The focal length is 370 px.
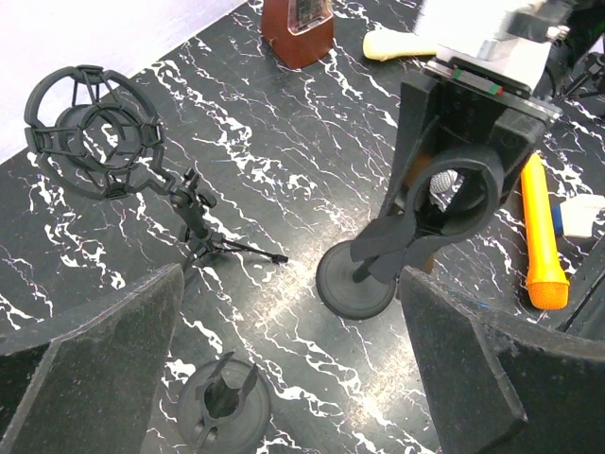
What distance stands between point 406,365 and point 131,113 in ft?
1.42

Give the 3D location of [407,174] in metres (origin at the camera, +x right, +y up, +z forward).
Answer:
(0.079, 0.039, 0.262)

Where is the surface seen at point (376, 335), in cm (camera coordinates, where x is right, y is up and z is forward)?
(10.9, -14.1, 49.5)

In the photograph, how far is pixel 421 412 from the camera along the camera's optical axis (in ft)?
1.53

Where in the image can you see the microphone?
(437,185)

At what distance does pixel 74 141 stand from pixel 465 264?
1.635 ft

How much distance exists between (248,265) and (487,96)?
37.7 centimetres

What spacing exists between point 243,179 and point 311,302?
0.21 meters

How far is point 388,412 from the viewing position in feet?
1.53

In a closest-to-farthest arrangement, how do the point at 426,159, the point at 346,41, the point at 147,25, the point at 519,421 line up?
1. the point at 519,421
2. the point at 426,159
3. the point at 147,25
4. the point at 346,41

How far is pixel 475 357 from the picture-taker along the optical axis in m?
0.09

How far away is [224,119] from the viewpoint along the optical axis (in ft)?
1.93

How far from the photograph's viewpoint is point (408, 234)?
0.845 feet

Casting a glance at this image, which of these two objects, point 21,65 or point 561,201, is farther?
point 561,201

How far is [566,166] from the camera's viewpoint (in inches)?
23.28

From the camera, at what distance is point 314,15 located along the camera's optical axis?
1.864 feet

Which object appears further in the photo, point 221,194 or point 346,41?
point 346,41

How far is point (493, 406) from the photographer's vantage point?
8.1 cm
